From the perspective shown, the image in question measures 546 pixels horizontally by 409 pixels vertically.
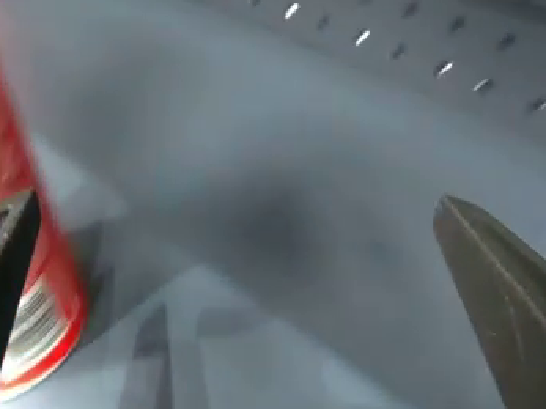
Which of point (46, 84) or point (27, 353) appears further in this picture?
point (46, 84)

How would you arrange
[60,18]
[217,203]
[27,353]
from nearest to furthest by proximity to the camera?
[27,353] < [217,203] < [60,18]

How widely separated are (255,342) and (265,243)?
0.05 metres

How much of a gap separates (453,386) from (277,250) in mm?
84

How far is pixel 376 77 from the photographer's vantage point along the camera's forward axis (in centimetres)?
30.2

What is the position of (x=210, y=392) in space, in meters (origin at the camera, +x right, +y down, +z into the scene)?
(-0.023, 0.068, 0.181)

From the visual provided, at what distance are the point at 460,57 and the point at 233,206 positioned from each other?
13.7cm

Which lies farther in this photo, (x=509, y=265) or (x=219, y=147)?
(x=219, y=147)

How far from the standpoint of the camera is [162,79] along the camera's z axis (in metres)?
0.30

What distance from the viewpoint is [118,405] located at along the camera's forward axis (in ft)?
0.57

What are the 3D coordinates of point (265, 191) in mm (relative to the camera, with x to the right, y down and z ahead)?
(-4, -6, 245)

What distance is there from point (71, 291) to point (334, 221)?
0.384 feet

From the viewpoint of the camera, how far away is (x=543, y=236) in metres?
0.24

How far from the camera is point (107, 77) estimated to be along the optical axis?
0.986 ft

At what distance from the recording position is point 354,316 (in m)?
0.20

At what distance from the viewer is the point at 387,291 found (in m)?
0.21

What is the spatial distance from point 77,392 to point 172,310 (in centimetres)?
4.7

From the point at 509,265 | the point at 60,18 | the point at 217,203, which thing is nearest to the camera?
the point at 509,265

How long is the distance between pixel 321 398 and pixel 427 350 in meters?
0.04

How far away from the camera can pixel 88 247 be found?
223 mm

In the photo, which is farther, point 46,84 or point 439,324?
point 46,84

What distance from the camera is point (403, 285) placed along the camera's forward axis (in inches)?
8.49

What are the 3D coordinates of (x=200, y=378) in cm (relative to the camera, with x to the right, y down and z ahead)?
(-2.6, 6.3, 18.4)
